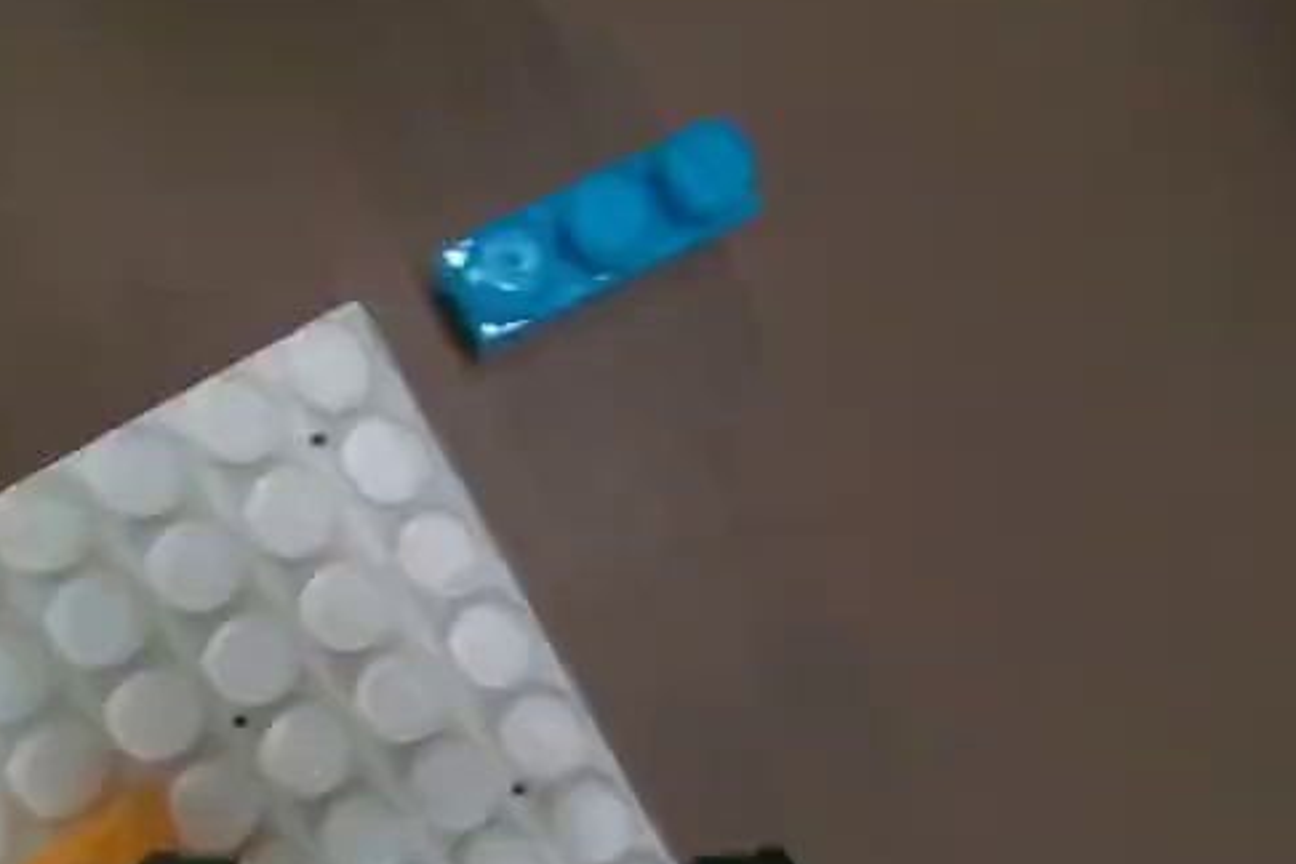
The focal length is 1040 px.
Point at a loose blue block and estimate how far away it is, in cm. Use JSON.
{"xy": [601, 228], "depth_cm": 28.5}
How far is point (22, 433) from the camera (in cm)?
31.8
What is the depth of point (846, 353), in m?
0.353
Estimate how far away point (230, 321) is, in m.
0.325
